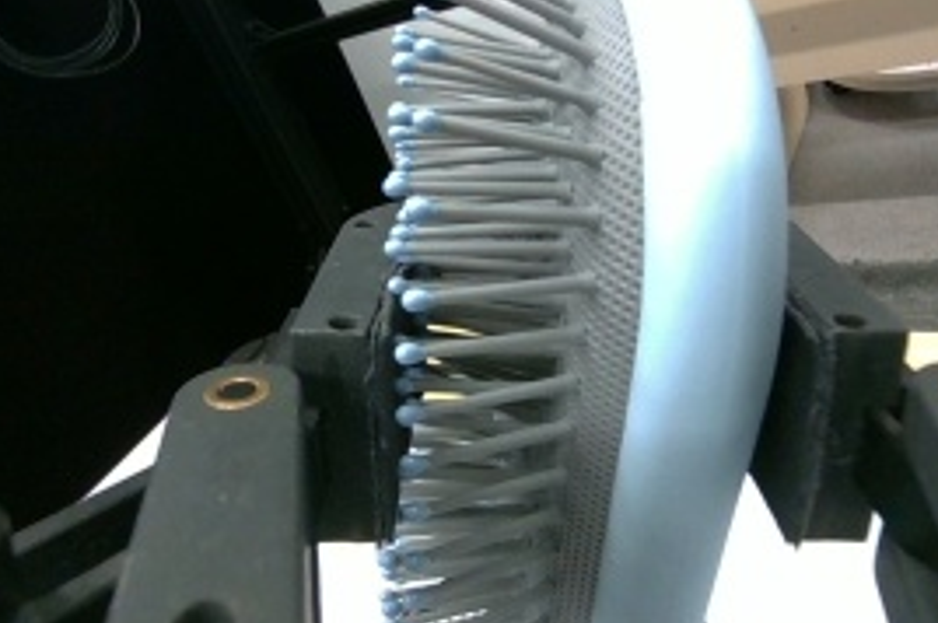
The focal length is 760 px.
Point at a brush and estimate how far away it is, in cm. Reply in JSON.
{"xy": [586, 180], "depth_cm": 8.4}
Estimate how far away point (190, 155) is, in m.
1.429
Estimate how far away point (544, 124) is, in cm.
8.9
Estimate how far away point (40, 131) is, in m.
1.255
